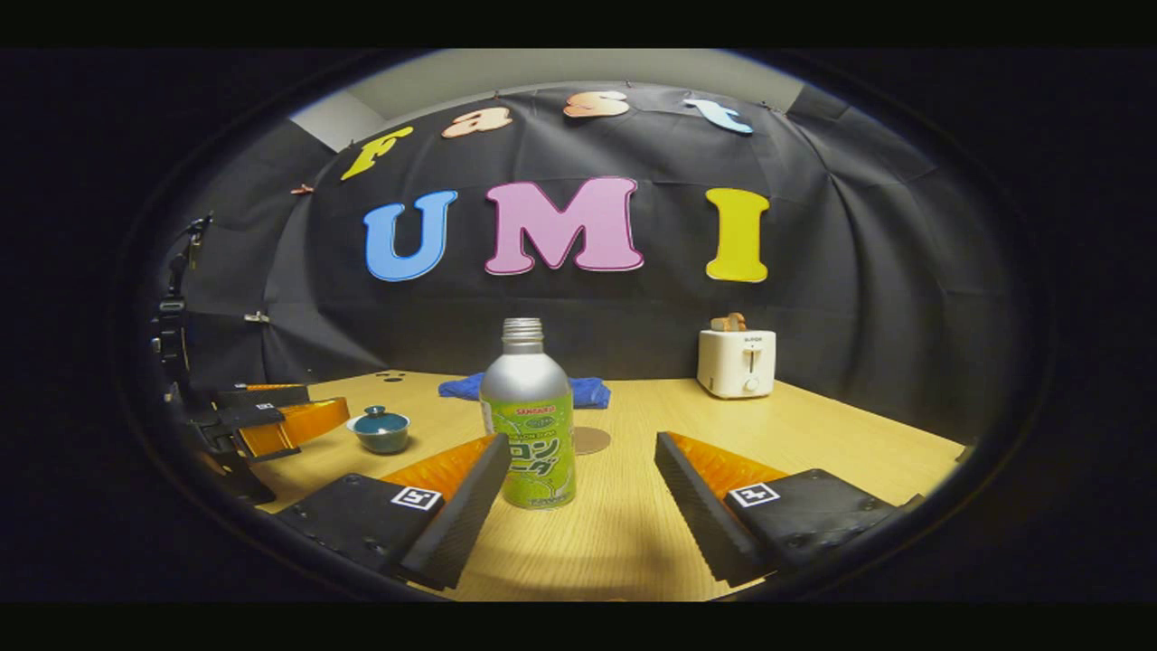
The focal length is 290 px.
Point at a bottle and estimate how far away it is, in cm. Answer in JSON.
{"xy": [529, 420], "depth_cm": 17.4}
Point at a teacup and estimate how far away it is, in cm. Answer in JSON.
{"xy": [380, 429], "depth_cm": 25.9}
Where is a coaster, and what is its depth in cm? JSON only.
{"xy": [592, 440], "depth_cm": 35.6}
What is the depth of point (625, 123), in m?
0.564
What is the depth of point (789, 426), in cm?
32.6
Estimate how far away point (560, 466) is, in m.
0.195
